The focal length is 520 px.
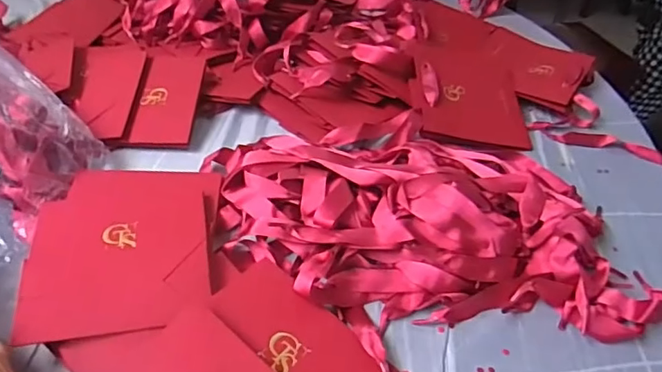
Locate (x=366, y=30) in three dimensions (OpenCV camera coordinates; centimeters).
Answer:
(4.8, -21.0, 70.4)

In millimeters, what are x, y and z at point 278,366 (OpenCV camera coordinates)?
(-38, 128, 361)

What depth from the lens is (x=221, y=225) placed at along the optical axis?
0.474m

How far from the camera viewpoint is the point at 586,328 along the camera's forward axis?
410 mm

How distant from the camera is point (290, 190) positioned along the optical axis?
1.548ft

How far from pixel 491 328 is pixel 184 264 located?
9.87 inches

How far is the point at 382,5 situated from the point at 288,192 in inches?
21.18

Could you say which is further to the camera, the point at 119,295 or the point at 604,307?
the point at 604,307

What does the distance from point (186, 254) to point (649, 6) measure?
149.2 centimetres

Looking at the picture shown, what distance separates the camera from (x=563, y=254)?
43.3 cm

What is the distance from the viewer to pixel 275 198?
0.466 meters

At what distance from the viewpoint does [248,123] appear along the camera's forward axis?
0.619 m

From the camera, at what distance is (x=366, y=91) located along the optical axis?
625 mm

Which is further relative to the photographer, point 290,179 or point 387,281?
point 290,179

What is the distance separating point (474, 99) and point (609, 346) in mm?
317

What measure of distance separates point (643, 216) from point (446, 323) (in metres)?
0.253

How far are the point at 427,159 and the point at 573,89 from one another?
258 millimetres

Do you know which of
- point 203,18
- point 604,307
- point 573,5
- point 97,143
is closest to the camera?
point 604,307

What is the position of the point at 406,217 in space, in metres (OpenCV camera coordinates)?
(0.064, 0.028, 0.447)

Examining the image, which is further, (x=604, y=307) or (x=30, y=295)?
(x=604, y=307)

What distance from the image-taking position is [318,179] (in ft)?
1.550

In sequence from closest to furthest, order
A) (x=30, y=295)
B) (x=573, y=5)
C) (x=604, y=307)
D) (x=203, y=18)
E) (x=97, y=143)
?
(x=30, y=295), (x=604, y=307), (x=97, y=143), (x=203, y=18), (x=573, y=5)

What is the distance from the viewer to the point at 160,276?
1.298 feet
